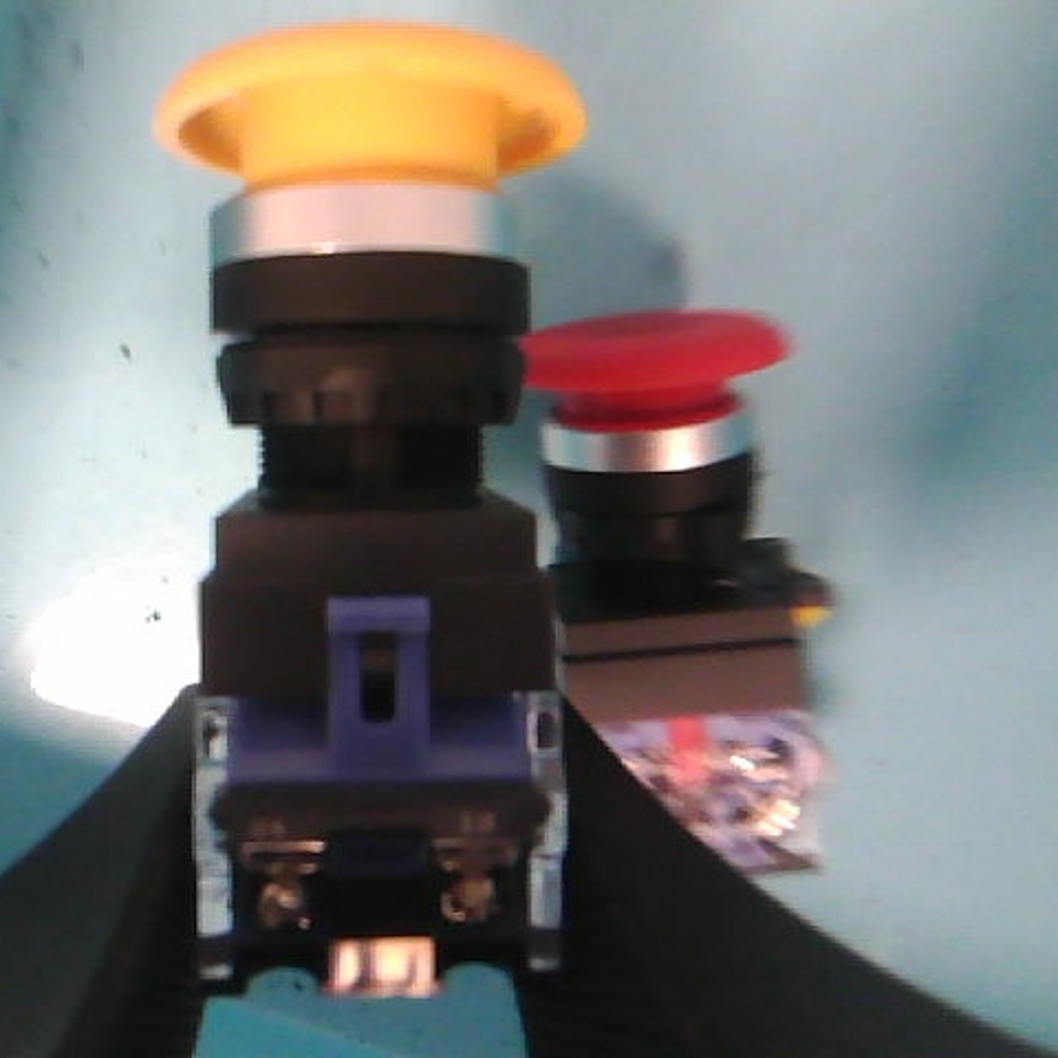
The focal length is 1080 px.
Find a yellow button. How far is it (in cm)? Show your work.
Location: (344, 100)
Opposite edges: (159, 104), (583, 104)
Size in the image = 583 - 159 = 424 px
Actual size: about 3.9 cm
Distance from the camera = focal length * actual size / size in the image = 1080 * 3.9 / 424 = 9.9 cm
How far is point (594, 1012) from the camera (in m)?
0.063
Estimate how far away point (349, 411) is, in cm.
9.2
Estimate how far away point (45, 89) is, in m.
0.177
